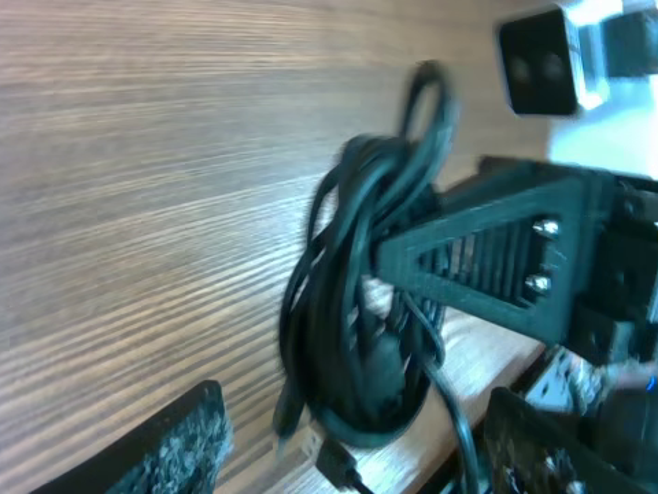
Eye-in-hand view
camera to the spot at <148, 272> distance pls
260 millimeters.
Out of the spot at <48, 319> and the spot at <472, 222>, which one is the farther away?
The spot at <48, 319>.
Which is the closer of the two, the spot at <555, 472> or the spot at <48, 54>?
The spot at <555, 472>.
Let me know the depth of the spot at <343, 135>.
366 millimeters.
how far away is the spot at <74, 449> from the camera in this shot
226 millimeters.
how far the spot at <472, 222> from the spot at <148, 272>
188 millimeters.
